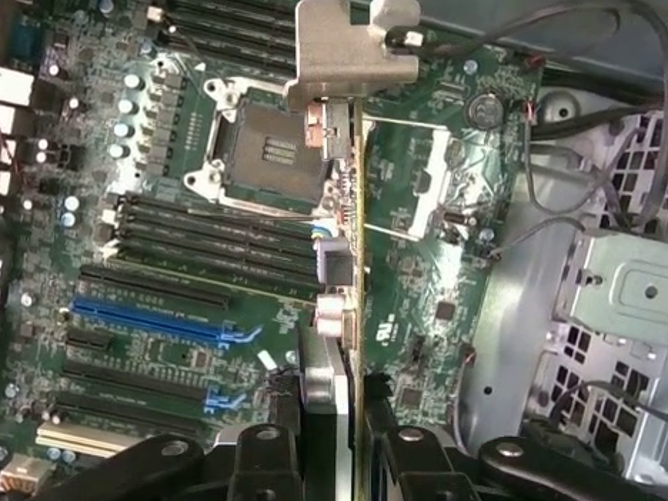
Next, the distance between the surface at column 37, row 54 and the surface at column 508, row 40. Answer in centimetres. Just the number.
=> 27.3
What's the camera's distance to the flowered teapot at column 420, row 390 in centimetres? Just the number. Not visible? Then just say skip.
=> skip
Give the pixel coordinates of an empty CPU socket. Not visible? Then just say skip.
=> column 263, row 142
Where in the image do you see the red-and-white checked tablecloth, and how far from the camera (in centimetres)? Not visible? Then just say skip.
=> skip
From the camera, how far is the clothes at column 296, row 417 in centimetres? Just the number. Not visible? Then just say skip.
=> skip
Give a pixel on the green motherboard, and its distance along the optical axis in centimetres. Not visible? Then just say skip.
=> column 169, row 234, 32.8 cm
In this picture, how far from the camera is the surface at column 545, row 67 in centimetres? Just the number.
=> 35.1
